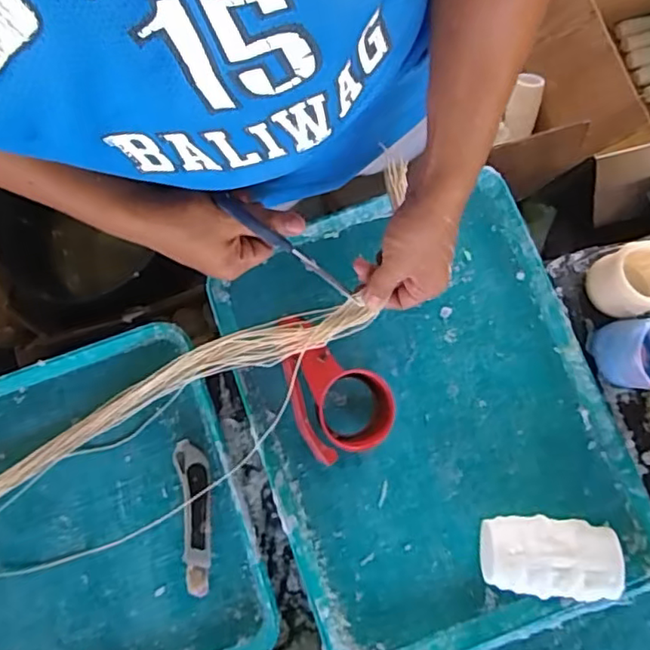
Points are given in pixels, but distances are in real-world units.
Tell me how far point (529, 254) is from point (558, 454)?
0.685ft

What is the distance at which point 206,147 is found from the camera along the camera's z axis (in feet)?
1.18

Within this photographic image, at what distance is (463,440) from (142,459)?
13.03 inches

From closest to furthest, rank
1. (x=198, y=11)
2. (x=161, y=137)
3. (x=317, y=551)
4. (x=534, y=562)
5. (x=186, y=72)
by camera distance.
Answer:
1. (x=198, y=11)
2. (x=186, y=72)
3. (x=161, y=137)
4. (x=534, y=562)
5. (x=317, y=551)

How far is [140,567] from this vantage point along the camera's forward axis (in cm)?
63.7

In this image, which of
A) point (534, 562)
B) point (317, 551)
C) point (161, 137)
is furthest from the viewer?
point (317, 551)

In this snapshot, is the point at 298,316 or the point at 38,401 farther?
the point at 38,401

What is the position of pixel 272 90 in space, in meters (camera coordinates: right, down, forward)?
(-0.030, -0.132, 0.317)

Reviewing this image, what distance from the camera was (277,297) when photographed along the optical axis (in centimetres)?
64.3

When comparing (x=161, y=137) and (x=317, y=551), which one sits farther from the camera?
(x=317, y=551)

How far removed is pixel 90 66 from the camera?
0.925 feet

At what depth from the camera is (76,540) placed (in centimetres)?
64.3

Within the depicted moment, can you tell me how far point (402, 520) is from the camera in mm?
637

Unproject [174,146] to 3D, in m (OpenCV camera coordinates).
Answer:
(-0.094, -0.113, 0.359)

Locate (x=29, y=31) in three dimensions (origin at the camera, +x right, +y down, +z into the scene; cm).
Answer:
(-13.4, -13.4, 25.3)

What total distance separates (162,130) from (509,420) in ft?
1.53

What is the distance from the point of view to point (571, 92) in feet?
3.40

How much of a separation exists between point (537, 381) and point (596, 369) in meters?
0.06

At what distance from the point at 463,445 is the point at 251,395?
0.23 m

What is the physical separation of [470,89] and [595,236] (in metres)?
0.90

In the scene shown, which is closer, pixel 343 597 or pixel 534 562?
pixel 534 562

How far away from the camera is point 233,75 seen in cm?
29.7

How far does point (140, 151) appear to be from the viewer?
1.181 ft
